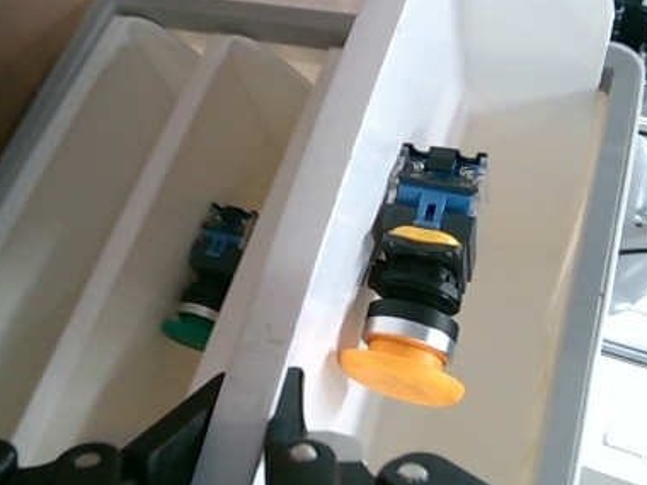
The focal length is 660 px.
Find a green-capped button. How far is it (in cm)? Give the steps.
Position in the image: (200, 285)
Opposite edges: (180, 342), (234, 207)
Span in the image = √((234 - 180)² + (342 - 207)²) = 145 px
Actual span ≈ 8.0 cm
Distance from the camera = focal length · actual span / span in the image = 660 · 8.0 / 145 = 36.4 cm
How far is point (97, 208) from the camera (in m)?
0.366
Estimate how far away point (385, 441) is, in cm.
26.8
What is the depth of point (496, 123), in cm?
31.5
